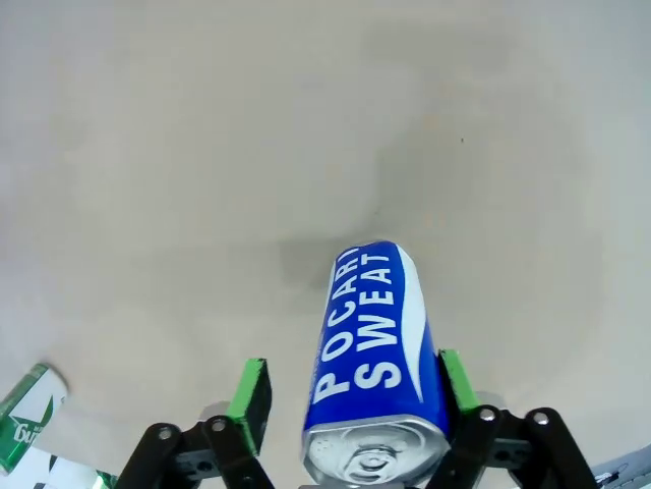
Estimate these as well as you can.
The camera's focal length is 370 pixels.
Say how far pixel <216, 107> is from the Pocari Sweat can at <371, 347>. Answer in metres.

They're about 0.147 m apart.

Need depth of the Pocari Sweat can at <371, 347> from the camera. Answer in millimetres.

Around 106 mm.

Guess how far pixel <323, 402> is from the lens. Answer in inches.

The camera is 3.7 in from pixel <323, 402>.

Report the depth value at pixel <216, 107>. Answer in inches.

Around 7.0 in.

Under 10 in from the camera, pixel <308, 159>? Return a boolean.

true

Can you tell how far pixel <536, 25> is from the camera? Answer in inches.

Around 5.7 in.

